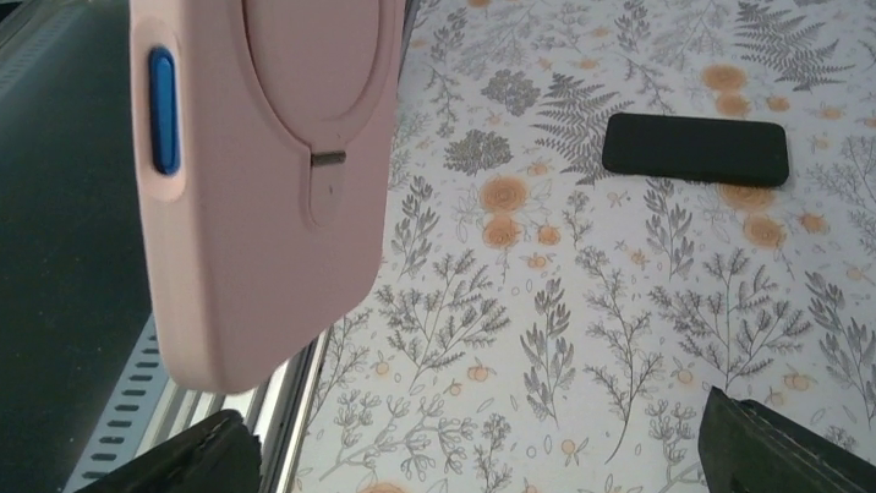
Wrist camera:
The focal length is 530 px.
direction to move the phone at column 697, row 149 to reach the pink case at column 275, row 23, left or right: left
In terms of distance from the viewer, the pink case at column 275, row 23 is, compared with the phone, closer.
